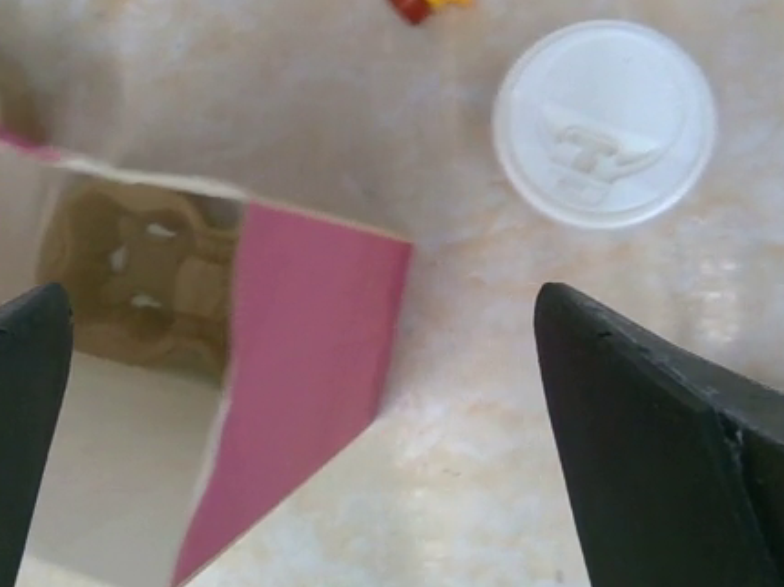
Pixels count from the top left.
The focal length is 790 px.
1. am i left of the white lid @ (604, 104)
yes
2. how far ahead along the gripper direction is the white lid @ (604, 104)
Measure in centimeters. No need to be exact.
Still 16 centimeters.
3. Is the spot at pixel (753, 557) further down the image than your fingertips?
Yes.
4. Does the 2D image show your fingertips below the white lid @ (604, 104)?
Yes.
